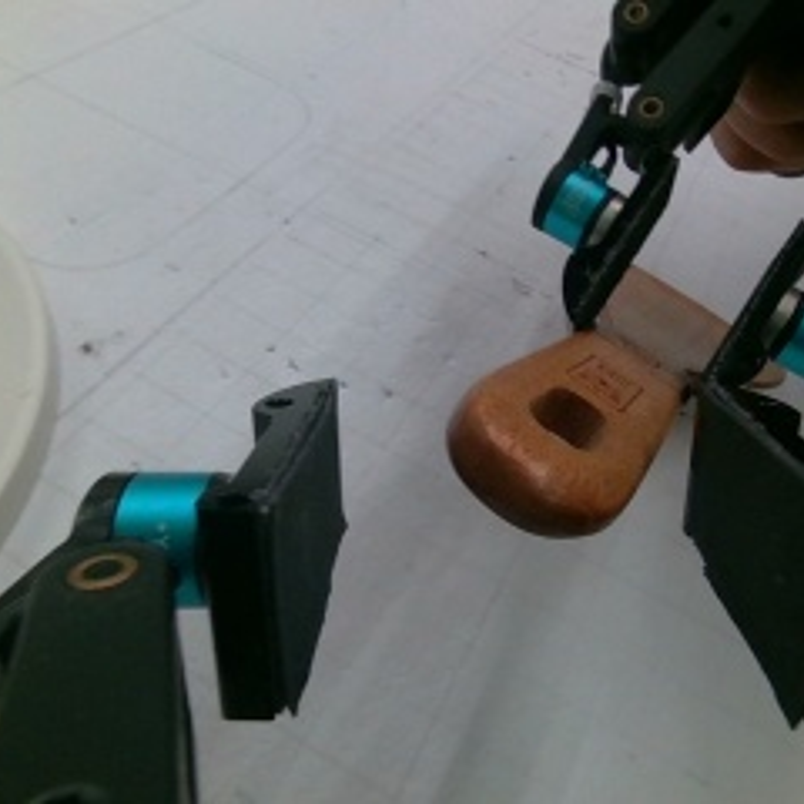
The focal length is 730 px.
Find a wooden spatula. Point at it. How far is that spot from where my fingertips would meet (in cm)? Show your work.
Where the fingertips would meet: at (508, 447), depth ≈ 11.4 cm
Wooden spatula: at (541, 403), depth ≈ 10.3 cm
Forward = object depth − fingertip depth = 10.3 − 11.4 = -1.1 cm
Right of the fingertips ≈ 0.4 cm
Down from the fingertips ≈ -0.7 cm
Distance = √(forward² + right² + down²) = √((-1.1)² + 0.4² + (-0.7)²) = 1.4 cm
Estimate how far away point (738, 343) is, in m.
0.148
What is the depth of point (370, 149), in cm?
30.3
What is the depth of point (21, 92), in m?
0.279
